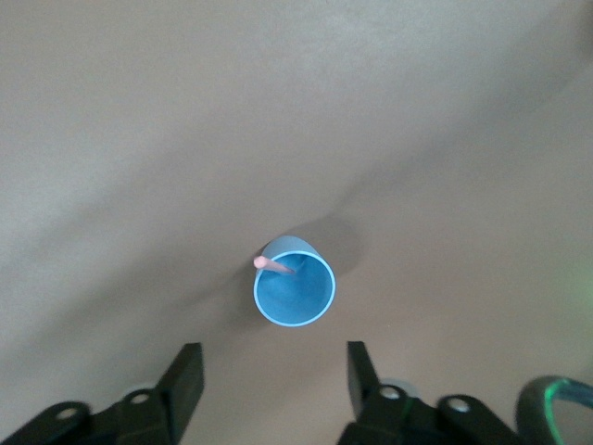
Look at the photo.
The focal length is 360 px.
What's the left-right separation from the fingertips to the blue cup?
Right by 0.4 inches.
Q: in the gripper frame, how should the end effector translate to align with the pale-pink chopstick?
Left by 0.4 inches and up by 0.0 inches.
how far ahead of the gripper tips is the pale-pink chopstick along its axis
6.6 inches.
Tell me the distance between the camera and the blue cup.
16.3 inches.
